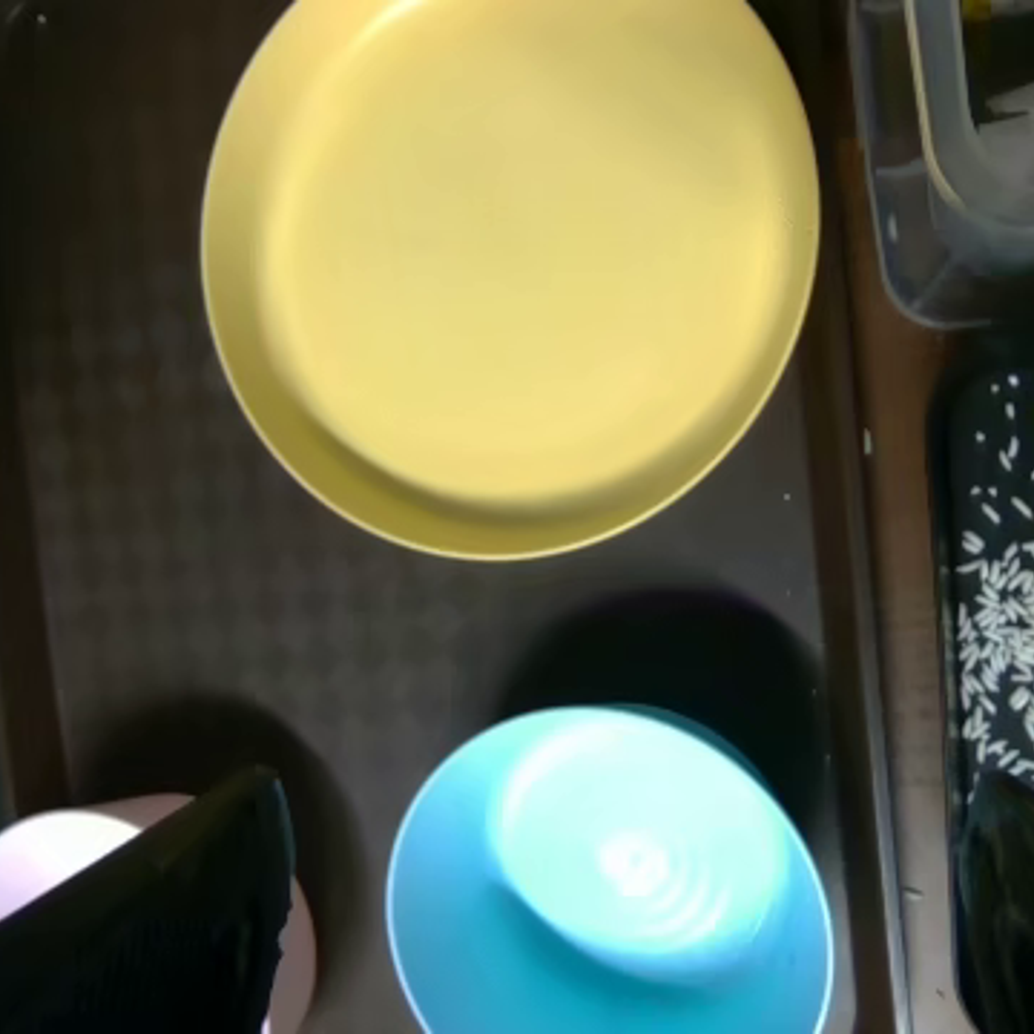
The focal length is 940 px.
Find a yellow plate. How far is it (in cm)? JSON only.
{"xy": [512, 205], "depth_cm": 28.0}
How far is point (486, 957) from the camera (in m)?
0.276
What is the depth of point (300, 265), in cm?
29.6
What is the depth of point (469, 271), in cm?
28.5
